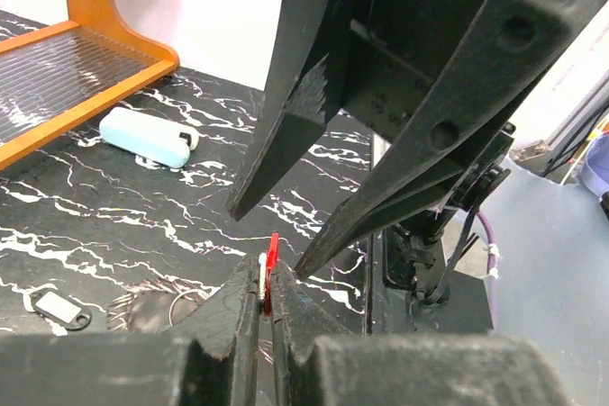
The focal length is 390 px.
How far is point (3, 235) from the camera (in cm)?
33.4
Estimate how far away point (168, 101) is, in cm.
54.0
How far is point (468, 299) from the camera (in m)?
0.405
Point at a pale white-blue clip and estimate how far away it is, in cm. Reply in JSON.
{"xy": [148, 137], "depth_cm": 43.1}
